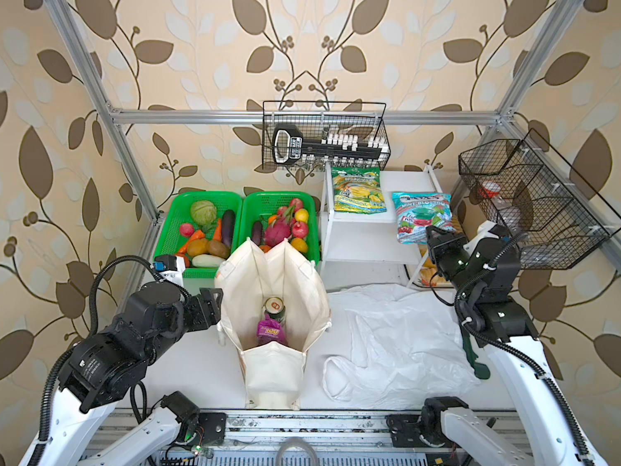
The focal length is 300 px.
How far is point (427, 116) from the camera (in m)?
0.922
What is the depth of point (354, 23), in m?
0.760
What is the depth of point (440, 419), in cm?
63.9
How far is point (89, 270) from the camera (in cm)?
87.4
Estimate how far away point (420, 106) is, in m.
0.920
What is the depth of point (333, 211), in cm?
75.4
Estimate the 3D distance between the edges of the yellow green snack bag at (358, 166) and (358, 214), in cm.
16.7
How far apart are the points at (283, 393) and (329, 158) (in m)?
0.647
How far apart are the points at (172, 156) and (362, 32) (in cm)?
69.0
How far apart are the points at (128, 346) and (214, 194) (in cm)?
82.6
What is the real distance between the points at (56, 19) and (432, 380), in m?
1.293
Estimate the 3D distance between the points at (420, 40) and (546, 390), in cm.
82.0
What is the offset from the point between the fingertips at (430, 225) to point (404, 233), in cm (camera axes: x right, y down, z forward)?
-5.9, 1.7, 0.6
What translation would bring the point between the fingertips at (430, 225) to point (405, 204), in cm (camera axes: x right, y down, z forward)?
-3.8, -5.5, 4.7
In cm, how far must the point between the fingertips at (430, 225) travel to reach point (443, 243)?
10.8
